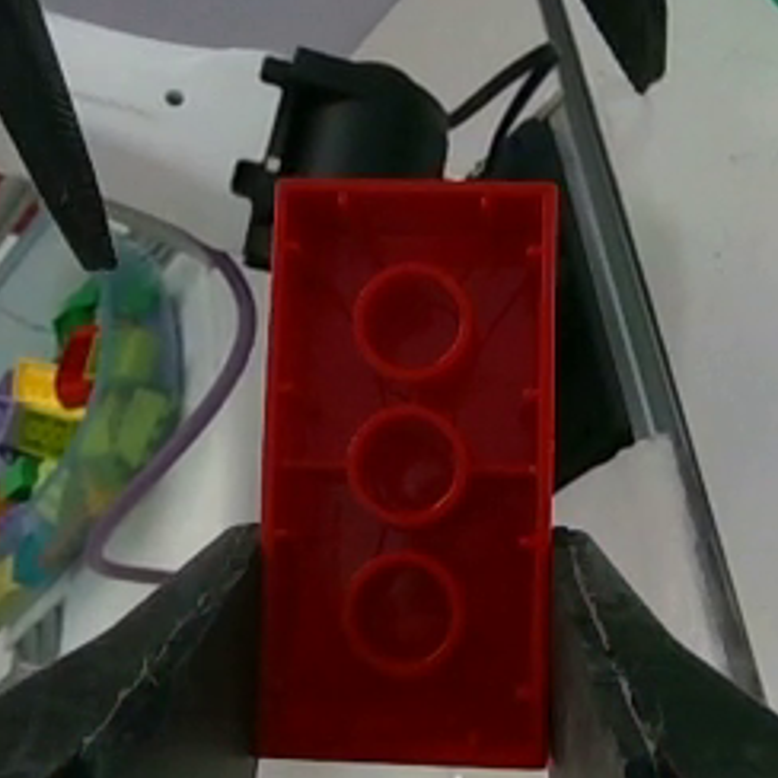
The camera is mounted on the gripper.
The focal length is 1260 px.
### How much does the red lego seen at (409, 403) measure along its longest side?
6.5 cm.

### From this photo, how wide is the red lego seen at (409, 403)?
3.2 cm.

